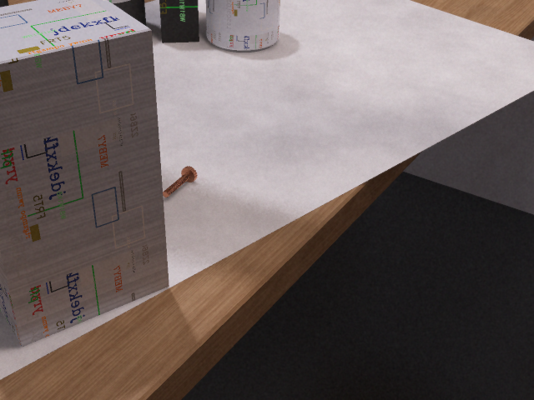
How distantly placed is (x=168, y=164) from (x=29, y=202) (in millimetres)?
208

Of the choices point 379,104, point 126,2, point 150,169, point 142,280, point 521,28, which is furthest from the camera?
point 521,28

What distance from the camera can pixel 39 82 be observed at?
344mm

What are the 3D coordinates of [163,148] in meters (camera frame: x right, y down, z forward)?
(-0.081, -0.040, 0.592)

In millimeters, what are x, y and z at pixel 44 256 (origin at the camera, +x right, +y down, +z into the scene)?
(-115, 29, 392)

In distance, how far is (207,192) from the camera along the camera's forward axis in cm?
54.2

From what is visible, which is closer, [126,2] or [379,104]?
[379,104]

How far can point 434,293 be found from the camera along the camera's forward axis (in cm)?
178.4

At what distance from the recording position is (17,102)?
13.49 inches

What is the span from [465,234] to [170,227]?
5.210ft

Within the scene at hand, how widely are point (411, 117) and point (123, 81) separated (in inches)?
13.20

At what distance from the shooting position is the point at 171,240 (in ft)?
1.623

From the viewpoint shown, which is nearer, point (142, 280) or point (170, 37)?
point (142, 280)

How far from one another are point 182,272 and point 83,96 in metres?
0.147

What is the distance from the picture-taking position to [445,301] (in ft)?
5.783

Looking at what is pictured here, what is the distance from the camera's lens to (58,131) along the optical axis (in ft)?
1.187

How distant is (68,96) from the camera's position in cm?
35.6

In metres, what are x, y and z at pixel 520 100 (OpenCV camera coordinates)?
(0.646, -0.254, 1.933)

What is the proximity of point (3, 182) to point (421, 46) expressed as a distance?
1.721ft

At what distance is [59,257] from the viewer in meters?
0.398

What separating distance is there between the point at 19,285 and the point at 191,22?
0.432 meters

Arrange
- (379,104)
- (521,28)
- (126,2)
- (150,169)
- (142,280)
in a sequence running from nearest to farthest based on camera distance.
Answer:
(150,169)
(142,280)
(379,104)
(126,2)
(521,28)

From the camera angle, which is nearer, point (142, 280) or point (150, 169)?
point (150, 169)
